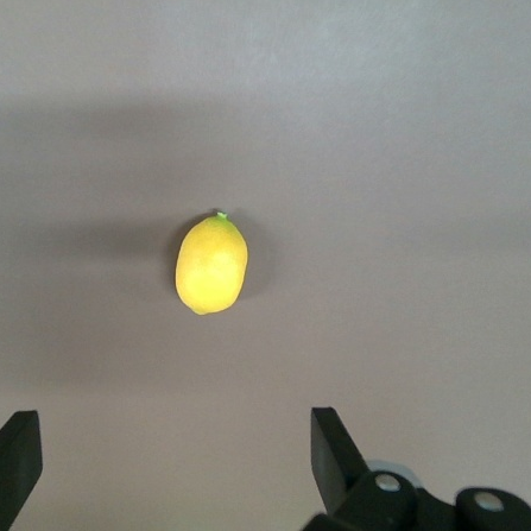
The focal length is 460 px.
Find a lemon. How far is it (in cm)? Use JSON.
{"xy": [210, 269], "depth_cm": 38.1}
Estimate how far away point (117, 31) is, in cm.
37.5
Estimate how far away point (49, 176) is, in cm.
41.9
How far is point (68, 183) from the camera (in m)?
0.42
